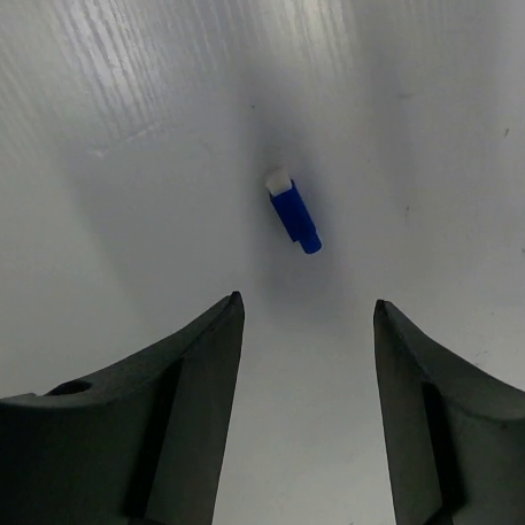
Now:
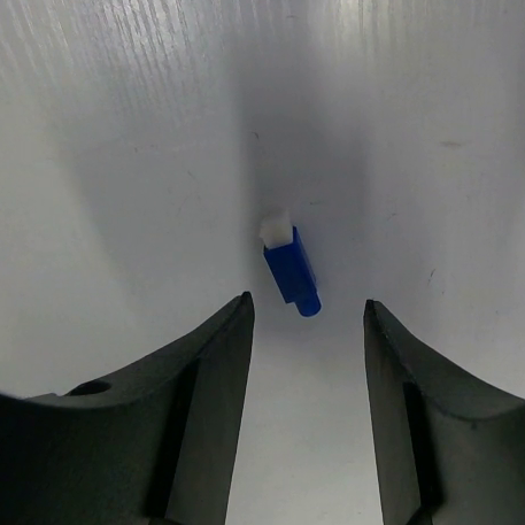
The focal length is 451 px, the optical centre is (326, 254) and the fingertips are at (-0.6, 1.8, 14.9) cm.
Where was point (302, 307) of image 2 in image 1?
[306, 245]
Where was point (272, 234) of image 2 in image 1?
[275, 184]
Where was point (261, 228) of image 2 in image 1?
[266, 180]
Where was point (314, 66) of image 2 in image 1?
[289, 47]
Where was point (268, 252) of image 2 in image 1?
[273, 198]
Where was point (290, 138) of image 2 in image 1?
[279, 105]
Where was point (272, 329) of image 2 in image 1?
[277, 273]
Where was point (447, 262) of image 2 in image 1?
[418, 197]
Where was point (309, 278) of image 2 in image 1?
[308, 220]
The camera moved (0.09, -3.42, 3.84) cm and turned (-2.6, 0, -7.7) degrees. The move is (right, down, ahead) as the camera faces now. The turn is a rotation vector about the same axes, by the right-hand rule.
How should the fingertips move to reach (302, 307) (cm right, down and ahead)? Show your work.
Same point in image 1: (306, 245)
Lens distortion: small
With the camera's turn undone = (306, 245) rotated by (2.6, 0, 7.7) degrees = (309, 222)
Disparity in y = 222 − 307 = -85 px
Pixels from centre = 222 − 254 = -32 px
Depth = (focal length × move down − pixels from centre × move ahead) / disparity = (451 × (-3.42) − (-32) × 3.84) / (-85) = (-1542.42 − (-122.88)) / (-85) = -1419.54 / (-85) = 16.7 cm
Right of the camera = (x − centre x) × depth / focal length = (302 − 326) × 16.7 / 451 = -0.9 cm
Down from the camera = (y − centre y) × depth / focal length = (307 − 254) × 16.7 / 451 = 2.0 cm
From the fingertips = (right, down, depth) − fingertips = (-0.9, 2.0, 16.7) − (-0.6, 1.8, 14.9) = (-0.3, 0.2, 1.8) cm
Between the fingers? maybe
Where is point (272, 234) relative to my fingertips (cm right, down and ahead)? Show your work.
Same point in image 1: (275, 184)
Lens distortion: small
With the camera's turn undone = (275, 184) rotated by (2.6, 0, 7.7) degrees = (286, 157)
Disparity in y = 157 − 234 = -77 px
Pixels from centre = 157 − 254 = -97 px
Depth = (focal length × move down − pixels from centre × move ahead) / disparity = (451 × (-3.42) − (-97) × 3.84) / (-77) = (-1542.42 − (-372.48)) / (-77) = -1169.94 / (-77) = 15.2 cm
Right of the camera = (x − centre x) × depth / focal length = (272 − 326) × 15.2 / 451 = -1.8 cm
Down from the camera = (y − centre y) × depth / focal length = (234 − 254) × 15.2 / 451 = -0.7 cm
From the fingertips = (right, down, depth) − fingertips = (-1.8, -0.7, 15.2) − (-0.6, 1.8, 14.9) = (-1.2, -2.5, 0.3) cm
Between the fingers? no
